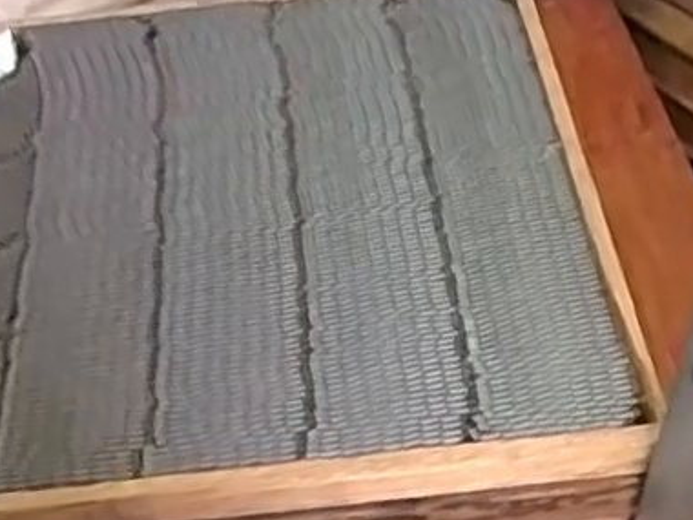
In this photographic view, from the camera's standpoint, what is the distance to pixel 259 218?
646 millimetres

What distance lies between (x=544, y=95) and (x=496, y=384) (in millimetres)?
213

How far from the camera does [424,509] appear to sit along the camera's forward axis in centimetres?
55.0

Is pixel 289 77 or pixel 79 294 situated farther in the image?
pixel 289 77

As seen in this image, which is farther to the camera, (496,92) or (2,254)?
(496,92)

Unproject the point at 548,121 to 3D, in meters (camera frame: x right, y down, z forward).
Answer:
(0.119, -0.081, 0.680)

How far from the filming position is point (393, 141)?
0.683m

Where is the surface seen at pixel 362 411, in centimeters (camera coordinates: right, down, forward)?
(0.7, 7.4, 54.5)

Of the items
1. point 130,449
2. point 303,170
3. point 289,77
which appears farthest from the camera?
point 289,77

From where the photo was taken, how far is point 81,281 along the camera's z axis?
0.607 metres

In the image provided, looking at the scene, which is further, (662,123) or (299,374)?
(662,123)

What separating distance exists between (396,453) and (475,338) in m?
0.081

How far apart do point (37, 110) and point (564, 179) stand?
33.4cm

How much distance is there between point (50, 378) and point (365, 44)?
0.311 meters

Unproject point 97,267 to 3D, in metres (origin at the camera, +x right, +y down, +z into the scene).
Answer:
(-0.135, 0.004, 0.612)

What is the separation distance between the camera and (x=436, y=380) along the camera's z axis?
0.558 m

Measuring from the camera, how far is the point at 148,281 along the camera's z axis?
0.615 m

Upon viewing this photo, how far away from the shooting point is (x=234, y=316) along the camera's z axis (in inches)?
23.49

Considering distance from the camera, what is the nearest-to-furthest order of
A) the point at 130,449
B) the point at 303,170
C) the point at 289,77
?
the point at 130,449 < the point at 303,170 < the point at 289,77

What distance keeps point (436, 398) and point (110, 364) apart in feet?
0.551

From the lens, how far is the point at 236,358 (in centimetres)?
57.5

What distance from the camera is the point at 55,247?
0.617 meters

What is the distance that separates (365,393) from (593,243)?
152mm
